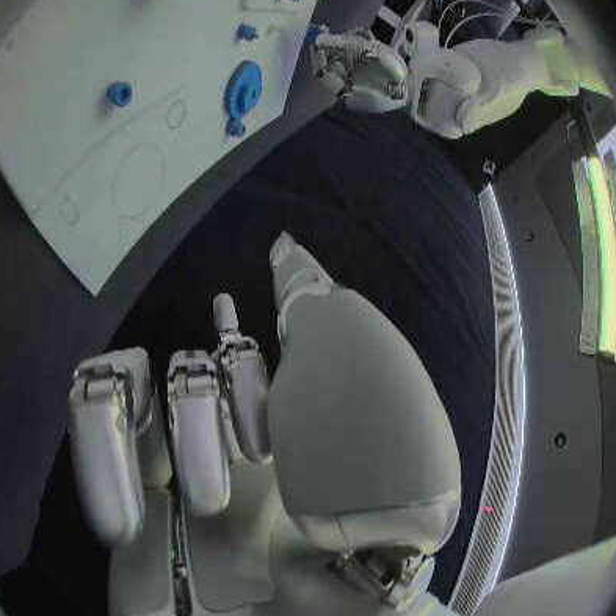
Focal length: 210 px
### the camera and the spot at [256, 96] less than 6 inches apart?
Nope

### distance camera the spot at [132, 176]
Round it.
13 centimeters or so.

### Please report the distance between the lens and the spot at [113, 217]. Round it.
Its depth is about 13 centimeters.

